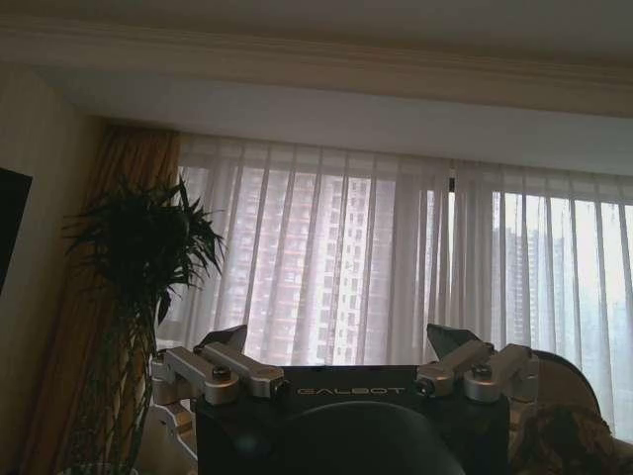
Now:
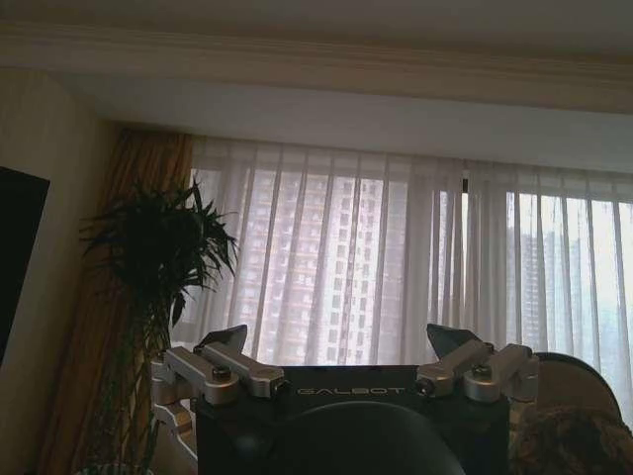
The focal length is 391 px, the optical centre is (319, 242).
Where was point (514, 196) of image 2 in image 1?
[500, 195]
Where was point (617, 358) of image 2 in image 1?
[598, 355]
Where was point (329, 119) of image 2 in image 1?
[317, 117]
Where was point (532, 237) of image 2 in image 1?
[517, 235]
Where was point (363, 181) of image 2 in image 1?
[351, 180]
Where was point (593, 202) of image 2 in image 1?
[577, 202]
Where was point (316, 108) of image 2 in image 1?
[303, 106]
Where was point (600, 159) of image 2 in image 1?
[583, 160]
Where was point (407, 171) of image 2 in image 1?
[395, 170]
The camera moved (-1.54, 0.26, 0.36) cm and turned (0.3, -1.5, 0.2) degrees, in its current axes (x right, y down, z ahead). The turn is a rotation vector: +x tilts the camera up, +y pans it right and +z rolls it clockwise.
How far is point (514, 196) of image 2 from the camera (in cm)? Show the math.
Match in image 1: (500, 195)
Lens distortion: small
With the camera's turn undone = (500, 195) rotated by (-0.3, 1.5, -0.2) degrees = (512, 196)
Shift in x = 512 - 514 = -2 px, too small to triangulate
Depth ≈ 279.5 cm
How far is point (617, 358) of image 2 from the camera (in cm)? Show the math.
Match in image 1: (598, 355)
Lens distortion: small
With the camera's turn undone = (598, 355) rotated by (-0.3, 1.5, -0.2) degrees = (615, 358)
Shift in x = 615 - 617 = -2 px, too small to triangulate
Depth ≈ 251.1 cm
